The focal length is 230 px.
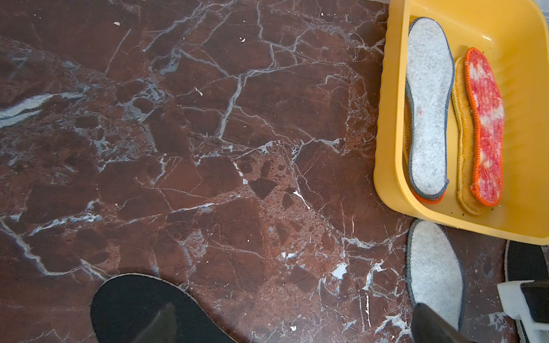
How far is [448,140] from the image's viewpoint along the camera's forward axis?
1.078 ft

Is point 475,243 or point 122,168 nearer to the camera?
point 122,168

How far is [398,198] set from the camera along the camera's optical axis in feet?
0.787

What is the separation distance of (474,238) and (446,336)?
1.109 ft

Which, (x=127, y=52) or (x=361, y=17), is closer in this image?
(x=127, y=52)

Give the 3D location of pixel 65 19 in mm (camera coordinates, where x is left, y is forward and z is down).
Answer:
(220, 279, -150)

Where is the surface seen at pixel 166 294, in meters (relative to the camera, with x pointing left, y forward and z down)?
(0.102, 0.230, 0.111)

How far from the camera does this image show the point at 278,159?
28.5cm

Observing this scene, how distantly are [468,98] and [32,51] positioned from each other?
545 millimetres

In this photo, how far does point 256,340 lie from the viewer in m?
0.238

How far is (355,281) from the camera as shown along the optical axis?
267 mm

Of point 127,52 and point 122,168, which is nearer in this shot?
point 122,168

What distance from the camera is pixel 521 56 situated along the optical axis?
1.134ft

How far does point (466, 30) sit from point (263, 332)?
526 mm

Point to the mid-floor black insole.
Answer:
(179, 338)

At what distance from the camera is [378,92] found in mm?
333

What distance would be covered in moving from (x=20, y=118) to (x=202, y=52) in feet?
0.607

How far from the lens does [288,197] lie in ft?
0.908
